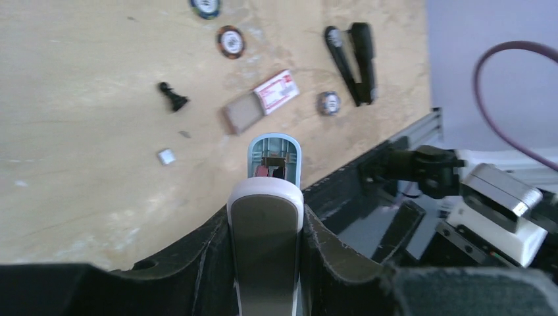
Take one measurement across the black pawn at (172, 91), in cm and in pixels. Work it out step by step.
Real size ≈ 2.9 cm
Edges: (167, 83), (182, 107)
Apparent size = √((182 - 167)² + (107 - 83)²) = 28 px
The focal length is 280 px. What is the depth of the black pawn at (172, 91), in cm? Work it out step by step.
Distance from the camera = focal length · real size / apparent size = 280 · 2.9 / 28 = 29.0 cm
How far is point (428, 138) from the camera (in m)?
0.754
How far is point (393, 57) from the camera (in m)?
0.608
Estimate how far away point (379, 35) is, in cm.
56.5
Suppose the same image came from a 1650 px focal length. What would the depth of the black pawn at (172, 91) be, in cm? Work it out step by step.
Distance from the camera = focal length · real size / apparent size = 1650 · 2.9 / 28 = 170.9 cm
